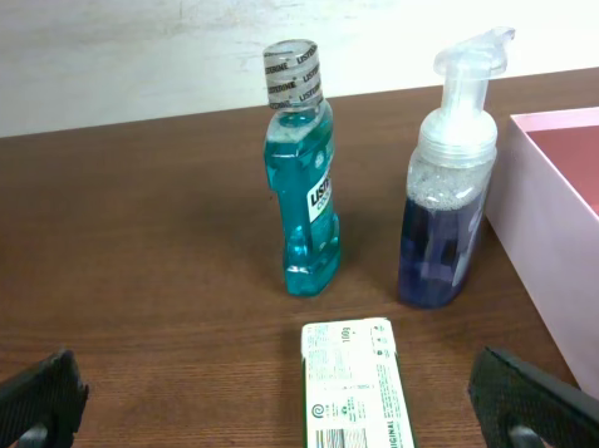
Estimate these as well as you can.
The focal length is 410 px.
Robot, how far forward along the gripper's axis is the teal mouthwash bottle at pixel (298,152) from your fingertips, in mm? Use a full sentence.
In the gripper's forward direction, the gap from the tips to the teal mouthwash bottle at pixel (298,152) measures 161 mm.
